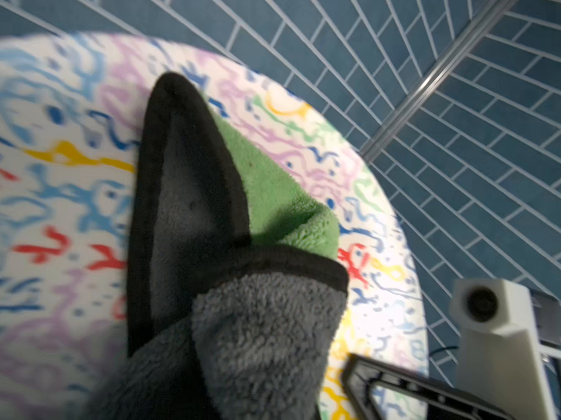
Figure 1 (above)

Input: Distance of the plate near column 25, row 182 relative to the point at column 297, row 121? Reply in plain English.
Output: They're about 12.3 centimeters apart.
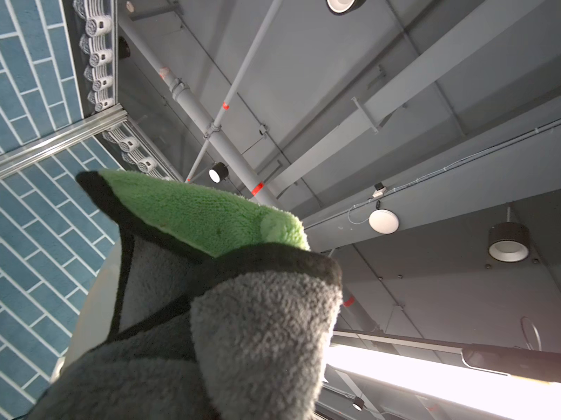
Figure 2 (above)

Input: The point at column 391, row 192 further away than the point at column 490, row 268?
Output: nope
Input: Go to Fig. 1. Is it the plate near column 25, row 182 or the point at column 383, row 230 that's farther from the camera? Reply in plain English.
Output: The point at column 383, row 230, it's more distant.
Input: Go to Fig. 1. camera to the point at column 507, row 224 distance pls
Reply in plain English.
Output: Maybe 51.3 centimeters.
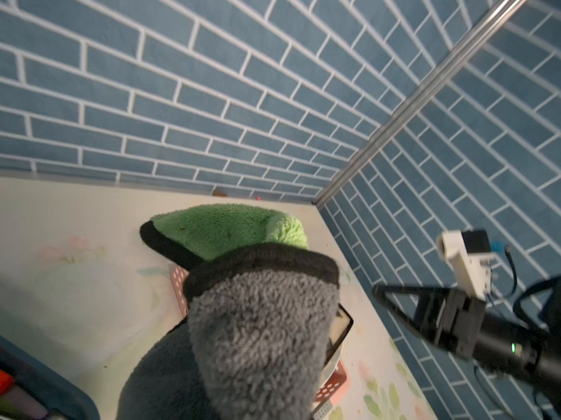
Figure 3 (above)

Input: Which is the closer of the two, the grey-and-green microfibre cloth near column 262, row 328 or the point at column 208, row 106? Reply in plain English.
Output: It looks like the grey-and-green microfibre cloth near column 262, row 328 is nearer.
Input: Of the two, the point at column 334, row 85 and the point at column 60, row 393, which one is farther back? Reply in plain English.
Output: It would be the point at column 334, row 85.
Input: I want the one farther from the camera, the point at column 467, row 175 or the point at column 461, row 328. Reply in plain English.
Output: the point at column 467, row 175
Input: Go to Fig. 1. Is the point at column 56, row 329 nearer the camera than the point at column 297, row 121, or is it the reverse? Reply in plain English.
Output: The point at column 56, row 329 is nearer the lens.
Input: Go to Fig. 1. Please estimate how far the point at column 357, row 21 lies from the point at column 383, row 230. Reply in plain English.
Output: Best guess: 41.6 centimeters.
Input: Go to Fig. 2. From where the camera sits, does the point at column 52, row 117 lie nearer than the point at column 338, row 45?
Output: yep
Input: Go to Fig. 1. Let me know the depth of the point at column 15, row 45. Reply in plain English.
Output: Approximately 6.8 centimeters.
